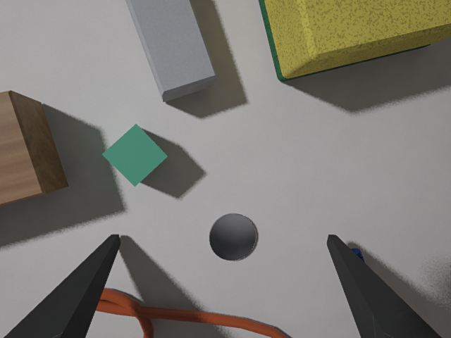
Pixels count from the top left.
The lateral correction needed for the block at (173, 46) is to the left.
Relative to the jaws, the side-to-side position of the cube at (134, 155) is 1.5 inches to the left.
The along-axis distance from the fingertips to the coin at (232, 236) works out to 0.3 inches.
